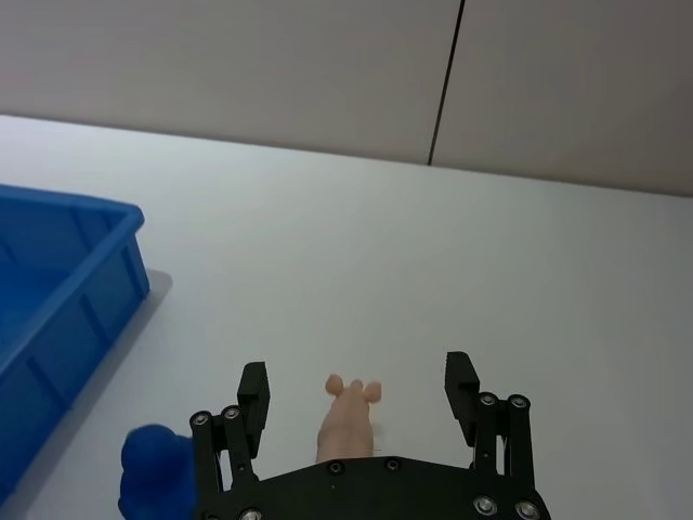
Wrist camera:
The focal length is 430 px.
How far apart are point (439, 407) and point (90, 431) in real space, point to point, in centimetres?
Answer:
That's roughly 21.2cm.
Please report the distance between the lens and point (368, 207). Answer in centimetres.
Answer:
44.6cm from the camera.
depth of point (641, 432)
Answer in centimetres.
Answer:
27.2cm from the camera.
